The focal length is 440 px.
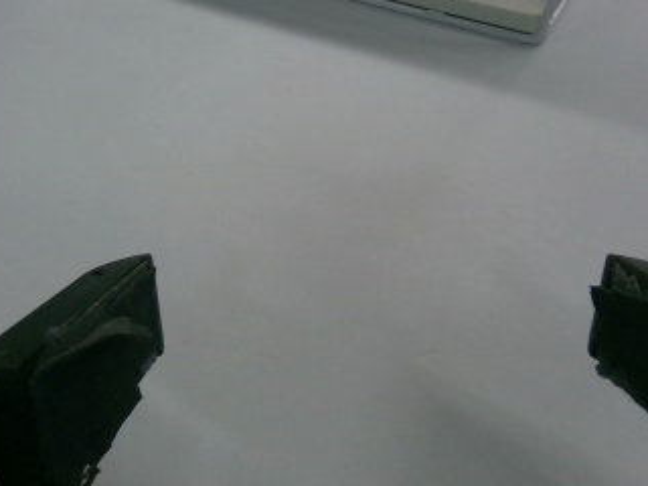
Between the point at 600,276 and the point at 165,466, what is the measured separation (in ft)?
0.517

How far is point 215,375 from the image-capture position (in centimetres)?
14.8

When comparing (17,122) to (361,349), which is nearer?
(361,349)

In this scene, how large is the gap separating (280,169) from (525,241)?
10.6 cm

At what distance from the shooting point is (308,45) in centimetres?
24.8

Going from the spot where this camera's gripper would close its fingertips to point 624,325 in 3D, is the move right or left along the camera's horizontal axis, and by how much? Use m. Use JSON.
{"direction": "right", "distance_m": 0.043}

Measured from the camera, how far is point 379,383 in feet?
0.462

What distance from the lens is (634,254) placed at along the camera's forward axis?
0.157 m

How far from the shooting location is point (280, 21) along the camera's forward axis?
0.265 meters

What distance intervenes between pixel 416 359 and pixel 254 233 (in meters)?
0.080

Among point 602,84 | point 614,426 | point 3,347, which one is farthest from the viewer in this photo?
point 602,84

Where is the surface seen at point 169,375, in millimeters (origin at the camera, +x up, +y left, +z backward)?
(-45, 52, -149)

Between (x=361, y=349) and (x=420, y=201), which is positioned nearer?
(x=361, y=349)

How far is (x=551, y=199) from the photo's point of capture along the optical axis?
17.4 cm

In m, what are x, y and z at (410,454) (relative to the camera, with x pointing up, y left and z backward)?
(-0.062, -0.025, -0.128)

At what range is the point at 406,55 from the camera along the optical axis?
23.4cm

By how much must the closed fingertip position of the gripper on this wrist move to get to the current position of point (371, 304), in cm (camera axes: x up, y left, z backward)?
(-1.5, -0.5, -4.4)

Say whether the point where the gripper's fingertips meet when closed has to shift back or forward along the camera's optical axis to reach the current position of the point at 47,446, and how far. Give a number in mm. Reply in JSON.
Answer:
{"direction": "back", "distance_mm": 54}

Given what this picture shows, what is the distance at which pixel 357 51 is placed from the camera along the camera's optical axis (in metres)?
0.241

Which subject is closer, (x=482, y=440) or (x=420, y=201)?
(x=482, y=440)

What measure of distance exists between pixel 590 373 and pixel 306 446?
0.091 m

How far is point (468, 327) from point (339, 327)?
0.044 metres

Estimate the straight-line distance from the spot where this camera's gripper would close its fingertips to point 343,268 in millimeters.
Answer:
54

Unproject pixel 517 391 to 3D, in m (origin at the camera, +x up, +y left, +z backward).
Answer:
(-0.046, -0.060, -0.135)

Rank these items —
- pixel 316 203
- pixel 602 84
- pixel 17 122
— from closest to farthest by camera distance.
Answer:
1. pixel 316 203
2. pixel 602 84
3. pixel 17 122

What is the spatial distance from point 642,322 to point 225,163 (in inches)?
6.68

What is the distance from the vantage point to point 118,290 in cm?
7.7
